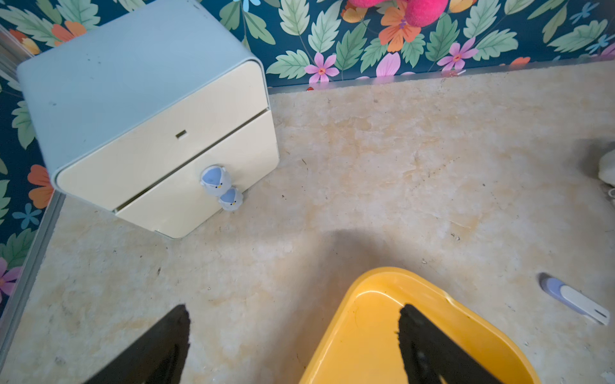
Identify whether the shallow yellow plastic storage box at pixel 357,355 is left or right of the gripper in the image.
=> right
vertical offset, wrist-cam image, gripper line to the shallow yellow plastic storage box at pixel 357,355
In centimetres, please.
=> down 15.8 cm
Along the gripper's axis, how far is the shallow yellow plastic storage box at pixel 357,355 ahead of the jaws? In centimetres, please.
=> approximately 6.8 cm
